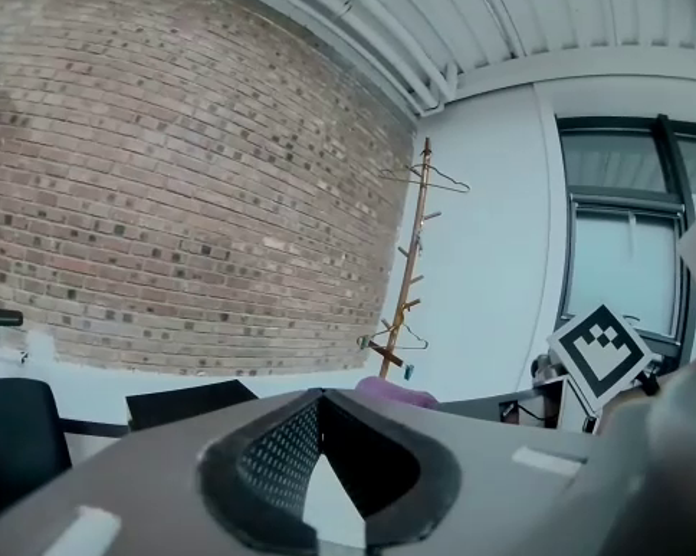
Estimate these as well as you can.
Hey, which is nearer the camera, the spot at (213,358) or the spot at (265,377)?
the spot at (213,358)
How far does the spot at (286,234) lie from the point of view of this shot?
about 1.080 m
how much deeper in the frame is the spot at (384,153) than the spot at (324,246)
about 0.249 m
Tell me: the spot at (386,352) or the spot at (414,267), which is nearer the camera?
the spot at (386,352)
Not the pixel distance, the real one: how far is the spot at (286,234) from the spot at (386,352)?
about 0.742 m
From the spot at (213,358), how far is the spot at (265,377)?
about 0.325 m
